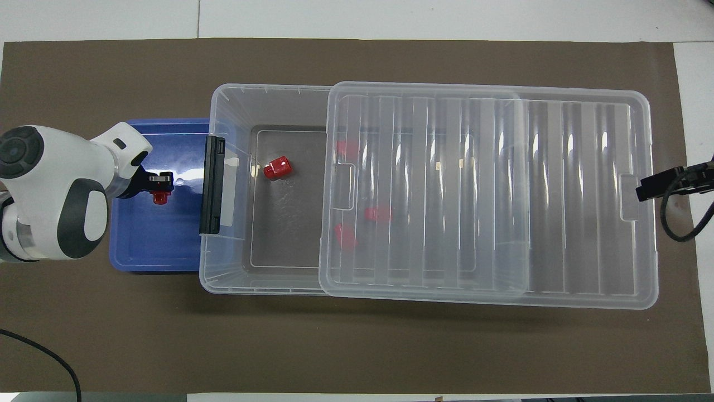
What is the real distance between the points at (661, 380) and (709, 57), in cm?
73.9
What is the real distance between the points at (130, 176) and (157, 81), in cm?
36.9
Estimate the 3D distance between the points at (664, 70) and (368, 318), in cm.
88.9
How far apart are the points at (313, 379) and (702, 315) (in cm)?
84.9
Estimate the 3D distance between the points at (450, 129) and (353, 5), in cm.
43.9
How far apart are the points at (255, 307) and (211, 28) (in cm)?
65.8
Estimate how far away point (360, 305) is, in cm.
83.6
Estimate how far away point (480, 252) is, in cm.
66.6
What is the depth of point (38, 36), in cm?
91.6
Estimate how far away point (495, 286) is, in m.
0.664
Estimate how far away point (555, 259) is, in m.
0.661
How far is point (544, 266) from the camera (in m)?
0.655
